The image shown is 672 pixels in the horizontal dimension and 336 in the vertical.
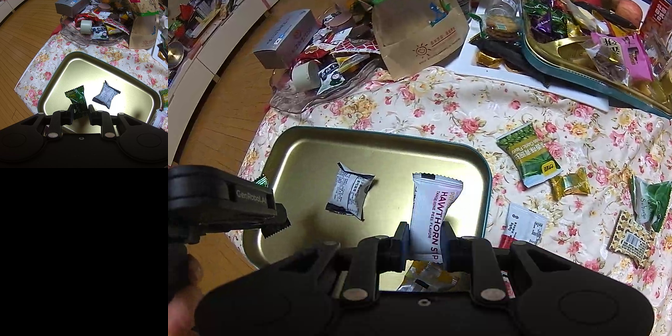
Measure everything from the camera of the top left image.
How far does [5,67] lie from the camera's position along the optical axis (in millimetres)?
653

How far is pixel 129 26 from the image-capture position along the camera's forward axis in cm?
27.7

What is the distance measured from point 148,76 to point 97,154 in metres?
0.295

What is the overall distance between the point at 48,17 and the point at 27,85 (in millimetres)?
861

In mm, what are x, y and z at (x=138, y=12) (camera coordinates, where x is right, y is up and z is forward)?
(144, 188, 168)

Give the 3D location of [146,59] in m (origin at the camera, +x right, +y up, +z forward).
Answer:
(0.189, 0.072, 0.239)

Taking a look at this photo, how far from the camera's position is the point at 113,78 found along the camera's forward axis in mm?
259

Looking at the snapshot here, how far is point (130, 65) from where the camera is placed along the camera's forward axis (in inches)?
10.32

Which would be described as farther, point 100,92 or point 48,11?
point 48,11

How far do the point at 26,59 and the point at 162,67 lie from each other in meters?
0.833

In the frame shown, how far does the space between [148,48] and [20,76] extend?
2.594 feet

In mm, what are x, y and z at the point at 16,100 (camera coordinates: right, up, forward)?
(-492, -124, 573)

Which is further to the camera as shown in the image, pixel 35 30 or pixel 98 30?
pixel 35 30

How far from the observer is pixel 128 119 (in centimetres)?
7.9

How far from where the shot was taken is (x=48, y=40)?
1.015 feet

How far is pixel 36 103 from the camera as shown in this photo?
257 mm

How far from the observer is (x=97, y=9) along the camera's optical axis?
29.6 centimetres

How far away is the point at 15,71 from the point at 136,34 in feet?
2.670

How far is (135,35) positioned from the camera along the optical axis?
0.767 feet

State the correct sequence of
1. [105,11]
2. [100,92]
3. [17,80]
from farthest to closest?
[17,80] → [105,11] → [100,92]

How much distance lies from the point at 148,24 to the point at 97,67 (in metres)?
0.212

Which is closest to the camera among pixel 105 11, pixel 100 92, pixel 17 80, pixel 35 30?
pixel 100 92

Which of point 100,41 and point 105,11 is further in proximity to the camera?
point 105,11
